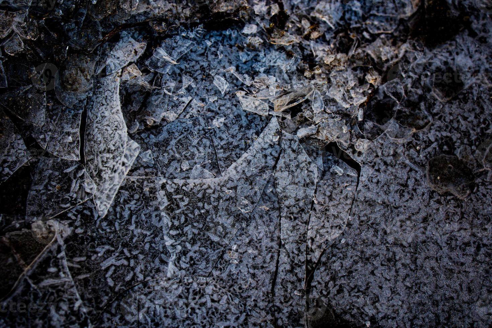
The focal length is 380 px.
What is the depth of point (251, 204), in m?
0.430
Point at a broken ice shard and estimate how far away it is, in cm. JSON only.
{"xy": [107, 143], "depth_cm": 42.2}
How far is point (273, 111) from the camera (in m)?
0.450
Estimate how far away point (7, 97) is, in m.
0.422
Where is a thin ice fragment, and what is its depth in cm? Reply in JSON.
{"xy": [213, 206], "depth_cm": 42.8}
